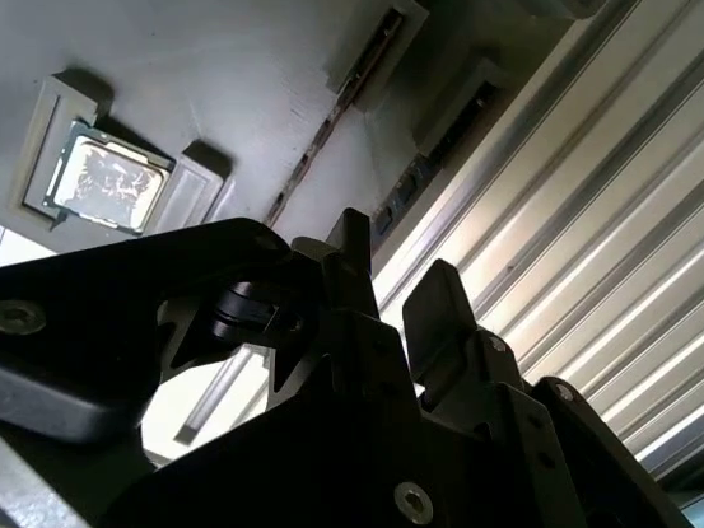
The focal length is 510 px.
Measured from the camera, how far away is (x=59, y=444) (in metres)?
0.07

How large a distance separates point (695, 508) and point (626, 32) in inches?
9.03

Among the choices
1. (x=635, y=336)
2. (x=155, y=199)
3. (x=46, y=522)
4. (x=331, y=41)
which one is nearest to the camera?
(x=46, y=522)

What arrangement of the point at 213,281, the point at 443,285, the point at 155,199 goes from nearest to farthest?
the point at 213,281
the point at 443,285
the point at 155,199

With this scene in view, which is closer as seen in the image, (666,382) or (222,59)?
(222,59)

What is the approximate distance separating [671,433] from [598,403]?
0.05 metres

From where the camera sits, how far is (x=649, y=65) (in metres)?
0.18

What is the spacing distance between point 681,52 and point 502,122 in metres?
0.07

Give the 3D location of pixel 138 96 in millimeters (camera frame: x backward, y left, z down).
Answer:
(-181, 75, -59)

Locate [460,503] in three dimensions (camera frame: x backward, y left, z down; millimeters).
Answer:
(-71, -16, 34)

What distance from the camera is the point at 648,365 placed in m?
0.24

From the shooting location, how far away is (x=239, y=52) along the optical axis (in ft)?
0.57

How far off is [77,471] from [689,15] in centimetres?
21.5

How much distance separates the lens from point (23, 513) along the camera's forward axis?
6.3cm

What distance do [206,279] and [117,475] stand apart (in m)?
0.04

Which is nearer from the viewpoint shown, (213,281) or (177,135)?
(213,281)

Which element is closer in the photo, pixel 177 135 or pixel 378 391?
pixel 378 391

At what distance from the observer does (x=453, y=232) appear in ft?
0.69

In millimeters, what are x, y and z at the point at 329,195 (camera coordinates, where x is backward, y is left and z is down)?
(-196, 9, -26)

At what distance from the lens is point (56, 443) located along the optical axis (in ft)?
0.21

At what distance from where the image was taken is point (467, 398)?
108 millimetres

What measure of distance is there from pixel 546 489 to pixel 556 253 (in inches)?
6.21

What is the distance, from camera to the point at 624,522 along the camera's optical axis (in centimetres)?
8.5
